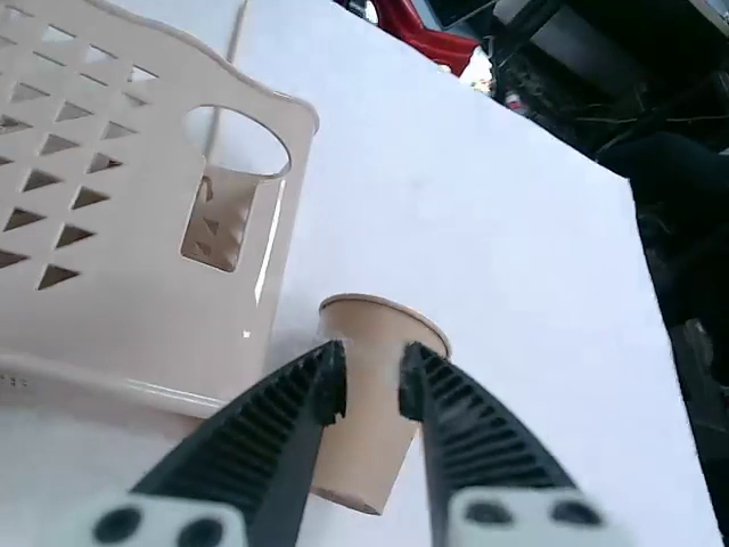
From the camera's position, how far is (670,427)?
45.0 cm

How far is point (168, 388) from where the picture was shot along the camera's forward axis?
0.181 metres

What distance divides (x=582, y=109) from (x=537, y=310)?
241.7 centimetres

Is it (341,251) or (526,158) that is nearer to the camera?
(341,251)

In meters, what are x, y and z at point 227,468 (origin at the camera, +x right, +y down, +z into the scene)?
(-0.026, 0.033, 0.088)

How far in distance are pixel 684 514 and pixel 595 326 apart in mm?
162

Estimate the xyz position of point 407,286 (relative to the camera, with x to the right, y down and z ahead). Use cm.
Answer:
(2.1, 0.9, 35.5)

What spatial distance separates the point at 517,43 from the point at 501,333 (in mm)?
2154

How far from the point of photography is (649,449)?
42.1cm

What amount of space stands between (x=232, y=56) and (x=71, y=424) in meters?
0.257

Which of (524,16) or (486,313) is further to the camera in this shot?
(524,16)

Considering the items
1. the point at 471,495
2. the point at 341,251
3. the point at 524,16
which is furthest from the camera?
the point at 524,16

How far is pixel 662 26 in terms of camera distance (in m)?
2.059

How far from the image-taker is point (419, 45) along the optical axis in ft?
3.917

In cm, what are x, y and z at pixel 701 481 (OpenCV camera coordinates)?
(27.8, 17.8, 44.2)

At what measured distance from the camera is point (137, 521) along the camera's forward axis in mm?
73

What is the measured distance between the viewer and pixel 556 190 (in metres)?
0.519

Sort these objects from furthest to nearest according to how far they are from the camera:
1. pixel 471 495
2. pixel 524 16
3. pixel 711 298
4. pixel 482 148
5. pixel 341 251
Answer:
pixel 524 16, pixel 711 298, pixel 482 148, pixel 341 251, pixel 471 495

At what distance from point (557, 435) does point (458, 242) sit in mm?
160

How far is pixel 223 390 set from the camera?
0.627ft

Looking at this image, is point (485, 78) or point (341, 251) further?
point (485, 78)

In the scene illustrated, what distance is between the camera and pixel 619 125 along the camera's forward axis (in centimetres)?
227.5

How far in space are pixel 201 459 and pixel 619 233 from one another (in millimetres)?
553
